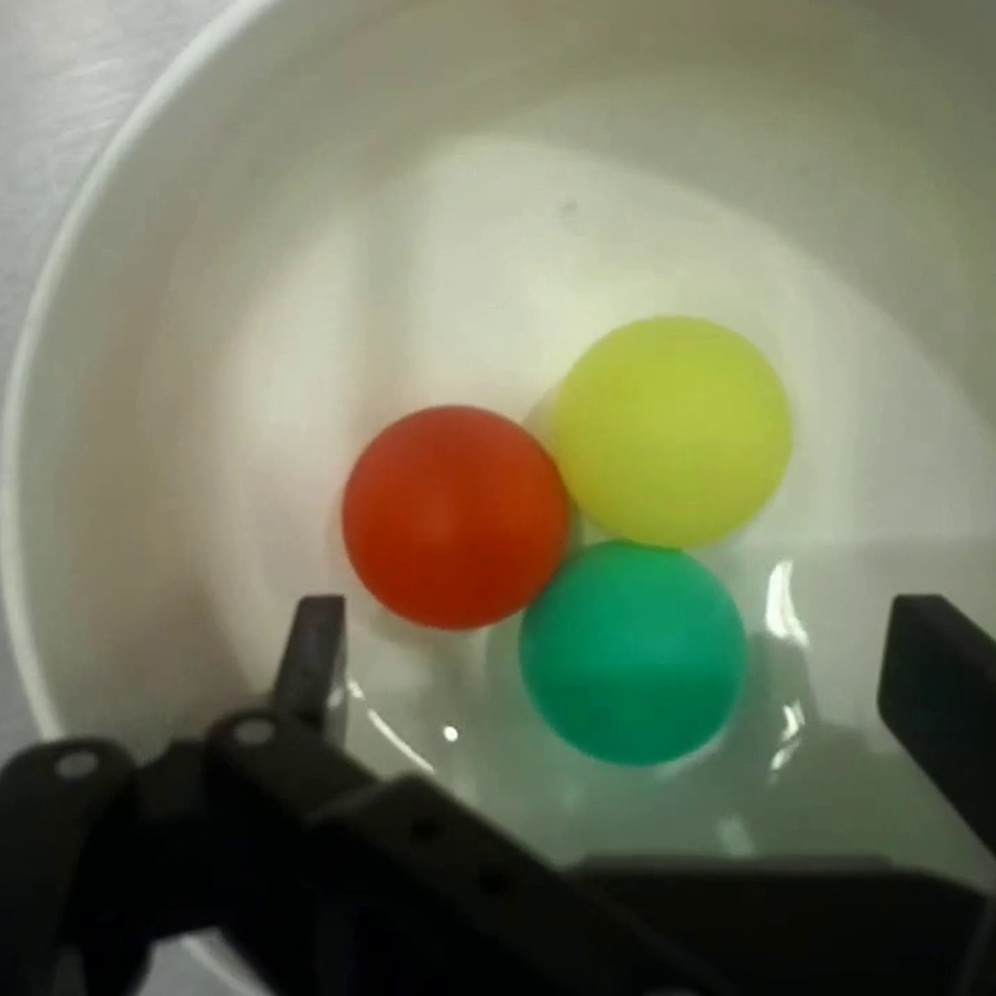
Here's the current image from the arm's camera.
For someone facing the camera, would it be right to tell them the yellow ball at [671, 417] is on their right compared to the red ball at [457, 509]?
No.
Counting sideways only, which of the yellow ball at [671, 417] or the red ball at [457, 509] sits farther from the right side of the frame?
The red ball.
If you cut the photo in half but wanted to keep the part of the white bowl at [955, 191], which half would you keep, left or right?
Right.
